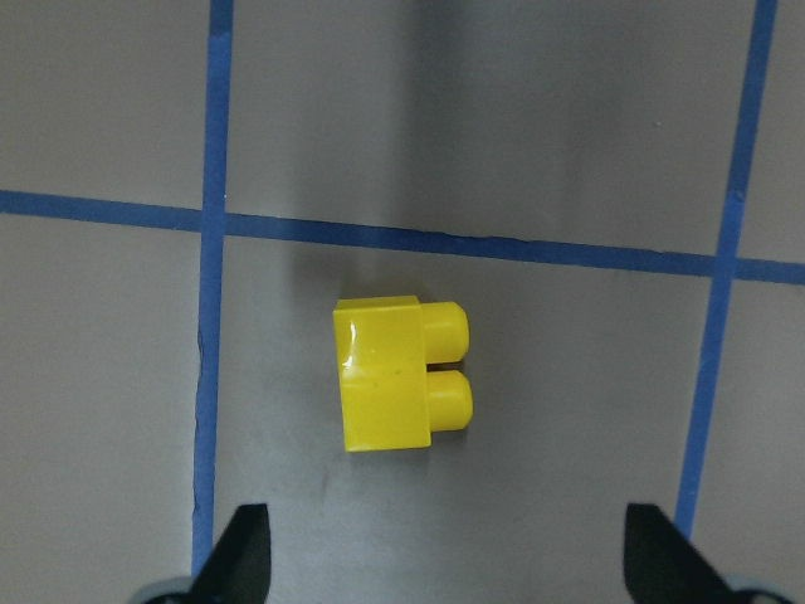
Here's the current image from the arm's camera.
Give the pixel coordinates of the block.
(396,391)
